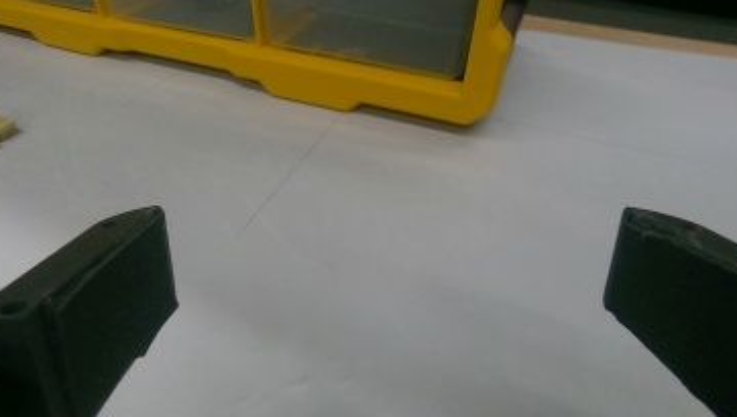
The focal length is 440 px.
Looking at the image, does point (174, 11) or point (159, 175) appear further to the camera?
point (174, 11)

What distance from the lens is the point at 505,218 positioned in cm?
19.3

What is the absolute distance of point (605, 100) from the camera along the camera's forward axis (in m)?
0.273

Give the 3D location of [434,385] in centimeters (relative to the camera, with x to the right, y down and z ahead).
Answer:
(2.0, 5.5, 13.7)

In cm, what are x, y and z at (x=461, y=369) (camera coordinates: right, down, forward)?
(2.9, 5.1, 14.1)

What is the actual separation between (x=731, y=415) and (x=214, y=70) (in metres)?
0.296

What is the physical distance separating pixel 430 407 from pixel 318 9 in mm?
196

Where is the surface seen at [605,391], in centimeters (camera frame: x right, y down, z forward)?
(7.3, 5.6, 13.8)

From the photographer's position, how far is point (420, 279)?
168 mm

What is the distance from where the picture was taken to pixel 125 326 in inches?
2.64

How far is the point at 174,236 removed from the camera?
179 millimetres

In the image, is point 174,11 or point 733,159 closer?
point 733,159

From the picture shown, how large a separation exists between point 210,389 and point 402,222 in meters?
0.098

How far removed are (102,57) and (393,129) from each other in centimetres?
21.4

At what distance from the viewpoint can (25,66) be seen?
0.286 metres

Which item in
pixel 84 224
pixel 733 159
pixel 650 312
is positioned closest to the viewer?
pixel 650 312

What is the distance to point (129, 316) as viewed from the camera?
68 millimetres

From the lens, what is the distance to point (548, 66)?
0.307m

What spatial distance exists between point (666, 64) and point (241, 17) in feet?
0.950

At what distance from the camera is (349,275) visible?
0.168 m

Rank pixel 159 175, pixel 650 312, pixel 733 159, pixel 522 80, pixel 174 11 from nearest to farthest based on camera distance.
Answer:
pixel 650 312 → pixel 159 175 → pixel 733 159 → pixel 174 11 → pixel 522 80

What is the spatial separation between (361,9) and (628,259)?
183 mm
